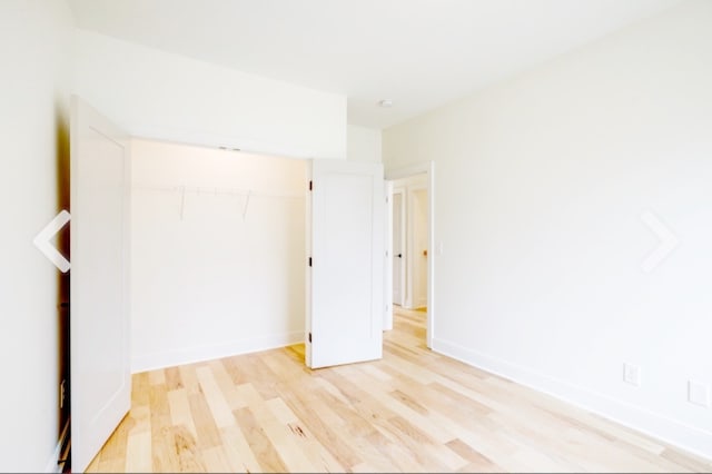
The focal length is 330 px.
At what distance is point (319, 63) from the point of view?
2777mm

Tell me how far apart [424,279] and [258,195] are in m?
3.60

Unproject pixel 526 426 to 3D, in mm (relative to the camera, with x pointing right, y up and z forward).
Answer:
(1135, -1260, 2211)

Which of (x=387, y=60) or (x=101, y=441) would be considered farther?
(x=387, y=60)

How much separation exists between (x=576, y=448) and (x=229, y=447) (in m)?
2.06

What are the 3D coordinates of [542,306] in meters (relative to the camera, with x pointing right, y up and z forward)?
(1.55, -0.58, 2.78)

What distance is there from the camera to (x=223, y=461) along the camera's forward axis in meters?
1.85

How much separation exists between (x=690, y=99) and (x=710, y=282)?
43.3 inches

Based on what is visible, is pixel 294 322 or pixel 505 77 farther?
pixel 294 322

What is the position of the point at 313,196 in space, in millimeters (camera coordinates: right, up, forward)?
(-405, 384, 3148)

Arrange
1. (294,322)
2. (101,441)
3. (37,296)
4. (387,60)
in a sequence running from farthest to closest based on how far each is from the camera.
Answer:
(294,322) → (387,60) → (101,441) → (37,296)

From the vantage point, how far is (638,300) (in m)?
2.23

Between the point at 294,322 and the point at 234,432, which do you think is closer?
the point at 234,432

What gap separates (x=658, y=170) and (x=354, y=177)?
2.29m

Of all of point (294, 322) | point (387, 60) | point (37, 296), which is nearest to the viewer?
point (37, 296)

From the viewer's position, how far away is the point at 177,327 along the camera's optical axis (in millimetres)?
3266

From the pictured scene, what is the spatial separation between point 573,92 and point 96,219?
3394 mm

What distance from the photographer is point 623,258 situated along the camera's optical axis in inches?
90.4

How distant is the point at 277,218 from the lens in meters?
3.81

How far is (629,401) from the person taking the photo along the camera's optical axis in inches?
88.9

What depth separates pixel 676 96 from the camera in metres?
2.07

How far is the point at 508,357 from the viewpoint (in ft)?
9.89

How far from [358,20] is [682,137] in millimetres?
2165
